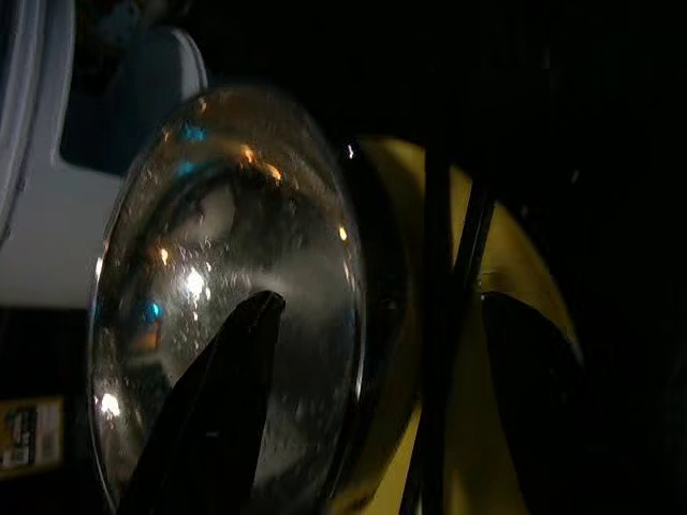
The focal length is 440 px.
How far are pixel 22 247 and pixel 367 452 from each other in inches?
8.97

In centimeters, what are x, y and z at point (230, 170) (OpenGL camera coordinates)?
(-4.7, 3.3, -17.4)

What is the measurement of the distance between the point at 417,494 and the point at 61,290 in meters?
0.25

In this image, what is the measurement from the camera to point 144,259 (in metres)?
0.21

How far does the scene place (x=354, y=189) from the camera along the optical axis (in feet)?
0.36

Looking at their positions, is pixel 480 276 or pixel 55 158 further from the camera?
pixel 55 158

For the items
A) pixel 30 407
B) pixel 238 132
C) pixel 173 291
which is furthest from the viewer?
pixel 30 407

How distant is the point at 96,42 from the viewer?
37.1 centimetres

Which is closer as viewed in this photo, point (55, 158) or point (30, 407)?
point (55, 158)

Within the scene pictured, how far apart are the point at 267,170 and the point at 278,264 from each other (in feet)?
0.12

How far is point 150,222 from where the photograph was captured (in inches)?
7.89

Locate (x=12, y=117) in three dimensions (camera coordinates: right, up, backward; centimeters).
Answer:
(-16.9, 6.8, -21.8)

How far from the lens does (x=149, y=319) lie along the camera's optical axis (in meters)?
0.20

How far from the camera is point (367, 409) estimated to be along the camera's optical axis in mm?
104

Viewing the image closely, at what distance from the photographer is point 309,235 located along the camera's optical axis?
0.483 ft

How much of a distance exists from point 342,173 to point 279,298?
0.126 feet

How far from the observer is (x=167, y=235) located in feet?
0.65

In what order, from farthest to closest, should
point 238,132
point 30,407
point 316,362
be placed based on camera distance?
point 30,407 → point 238,132 → point 316,362

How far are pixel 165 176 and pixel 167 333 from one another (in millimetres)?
71

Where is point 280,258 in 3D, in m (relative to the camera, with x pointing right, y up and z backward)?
(-0.025, -0.002, -0.162)

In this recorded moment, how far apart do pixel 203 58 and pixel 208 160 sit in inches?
7.93

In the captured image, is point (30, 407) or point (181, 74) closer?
point (181, 74)

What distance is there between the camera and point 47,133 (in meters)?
0.23
